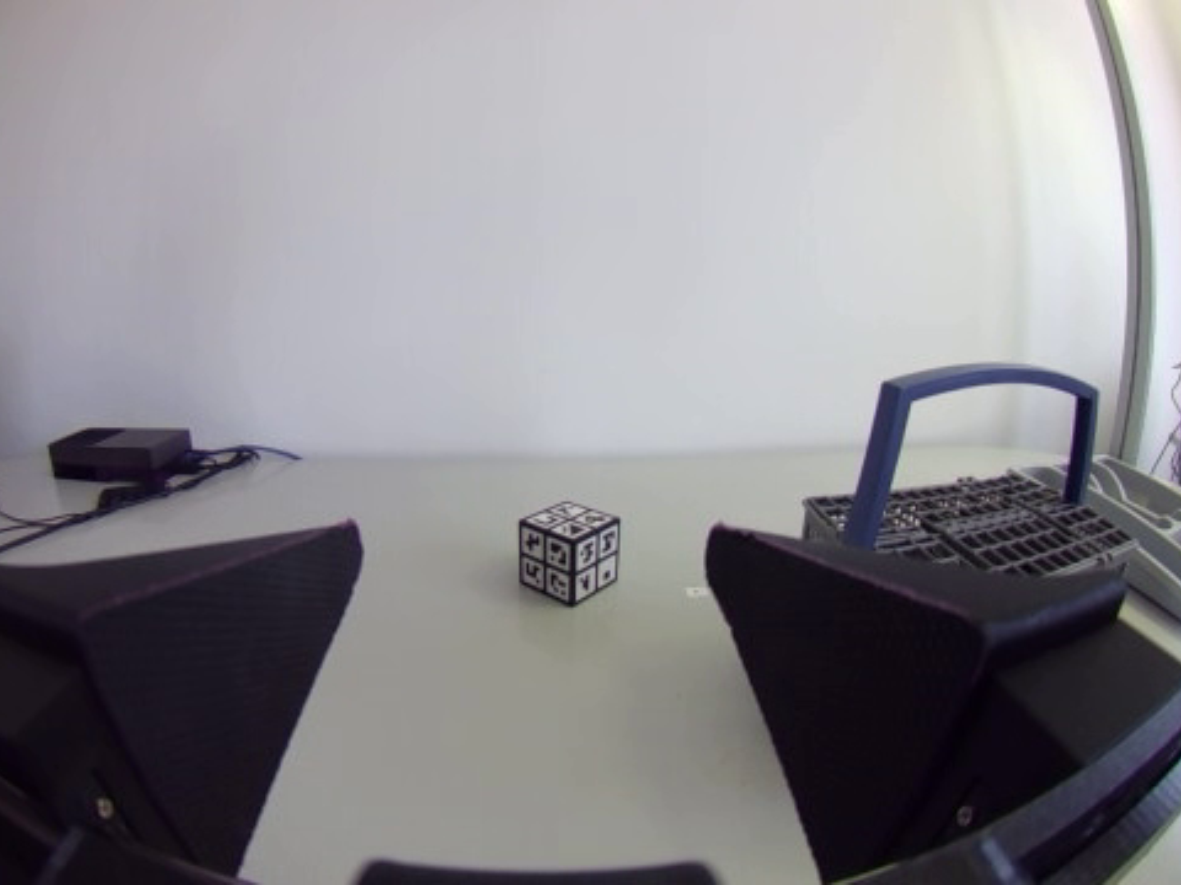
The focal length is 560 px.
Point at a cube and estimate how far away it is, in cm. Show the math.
Position in the image: (567, 532)
Endpoints: (520, 554), (618, 554)
Apparent span = 618 - 520 = 98 px
Actual span ~ 8.1 cm
Depth = focal length * actual span / apparent span = 560 * 8.1 / 98 = 46.3 cm
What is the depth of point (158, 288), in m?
0.756
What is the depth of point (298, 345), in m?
0.782
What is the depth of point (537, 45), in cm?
69.6
